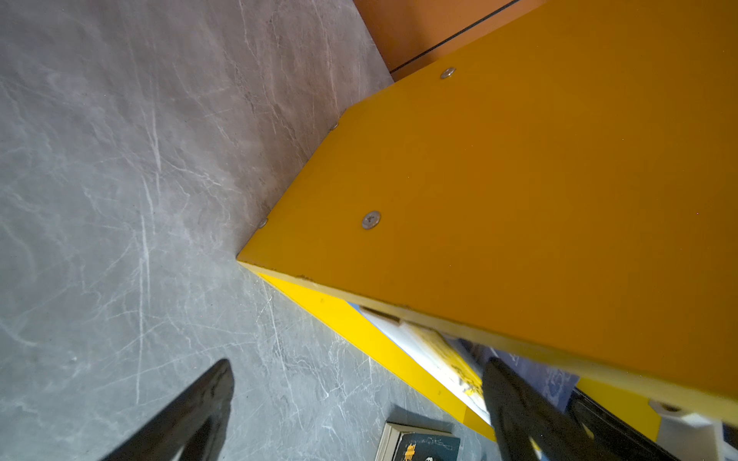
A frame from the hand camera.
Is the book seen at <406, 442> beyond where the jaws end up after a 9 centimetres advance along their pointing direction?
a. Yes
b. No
a
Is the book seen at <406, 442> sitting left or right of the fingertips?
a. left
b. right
b
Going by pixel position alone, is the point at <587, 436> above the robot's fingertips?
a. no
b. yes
a
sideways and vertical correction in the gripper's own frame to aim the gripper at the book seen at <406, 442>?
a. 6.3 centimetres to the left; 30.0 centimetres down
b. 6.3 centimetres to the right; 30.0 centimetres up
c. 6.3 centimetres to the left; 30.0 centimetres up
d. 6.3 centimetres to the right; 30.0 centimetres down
d
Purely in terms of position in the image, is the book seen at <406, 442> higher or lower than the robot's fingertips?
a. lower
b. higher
a
